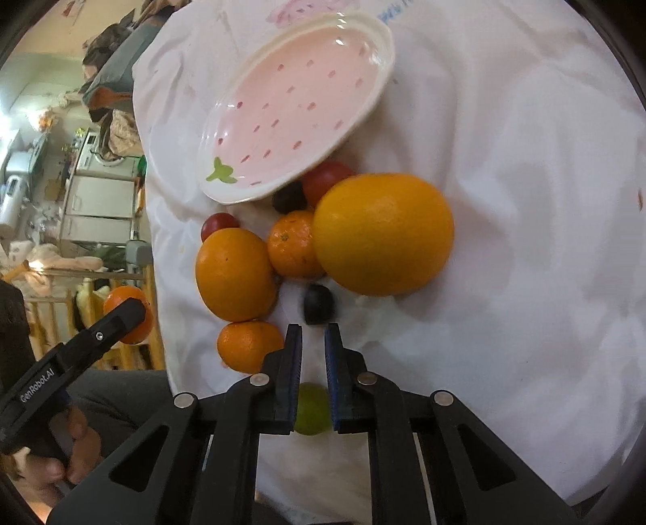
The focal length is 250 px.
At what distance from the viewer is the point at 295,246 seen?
0.138 meters

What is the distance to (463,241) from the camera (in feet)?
0.323

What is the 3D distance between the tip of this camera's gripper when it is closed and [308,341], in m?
0.020

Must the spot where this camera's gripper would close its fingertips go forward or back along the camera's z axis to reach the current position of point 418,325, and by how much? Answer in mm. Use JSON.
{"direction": "back", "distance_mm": 22}

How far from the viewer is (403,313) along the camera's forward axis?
0.114 meters

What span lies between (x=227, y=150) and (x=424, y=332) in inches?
8.69

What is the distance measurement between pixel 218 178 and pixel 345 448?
0.716 ft

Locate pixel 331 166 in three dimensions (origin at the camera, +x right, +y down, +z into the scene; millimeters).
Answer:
(10, -57, 130)

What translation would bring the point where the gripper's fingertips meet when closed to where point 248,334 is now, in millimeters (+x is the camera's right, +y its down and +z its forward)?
(-42, 4, 19)

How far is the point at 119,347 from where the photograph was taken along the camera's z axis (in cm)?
122.9

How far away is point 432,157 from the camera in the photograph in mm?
110

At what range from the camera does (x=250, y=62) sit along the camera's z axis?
0.191m

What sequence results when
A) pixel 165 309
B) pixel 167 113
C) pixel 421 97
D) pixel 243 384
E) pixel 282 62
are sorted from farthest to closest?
pixel 167 113 > pixel 165 309 > pixel 282 62 > pixel 421 97 > pixel 243 384

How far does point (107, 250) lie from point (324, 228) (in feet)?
7.892

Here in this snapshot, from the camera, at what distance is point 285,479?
135 millimetres

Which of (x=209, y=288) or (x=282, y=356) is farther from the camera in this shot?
(x=209, y=288)

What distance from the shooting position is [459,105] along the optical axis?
0.312 feet

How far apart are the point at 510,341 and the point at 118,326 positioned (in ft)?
0.692

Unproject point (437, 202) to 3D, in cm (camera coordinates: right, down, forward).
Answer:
(4.7, -2.5, 8.4)

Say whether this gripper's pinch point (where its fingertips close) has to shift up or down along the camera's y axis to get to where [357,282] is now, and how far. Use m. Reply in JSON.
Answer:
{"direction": "up", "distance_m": 0.031}

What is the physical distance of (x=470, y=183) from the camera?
0.314 feet

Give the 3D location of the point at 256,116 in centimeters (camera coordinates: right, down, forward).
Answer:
(-5.5, -14.7, 20.3)

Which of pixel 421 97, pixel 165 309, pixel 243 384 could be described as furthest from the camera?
pixel 165 309

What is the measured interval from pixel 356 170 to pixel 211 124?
0.175m

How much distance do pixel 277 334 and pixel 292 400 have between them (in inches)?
3.40

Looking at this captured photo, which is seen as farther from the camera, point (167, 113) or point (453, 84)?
point (167, 113)
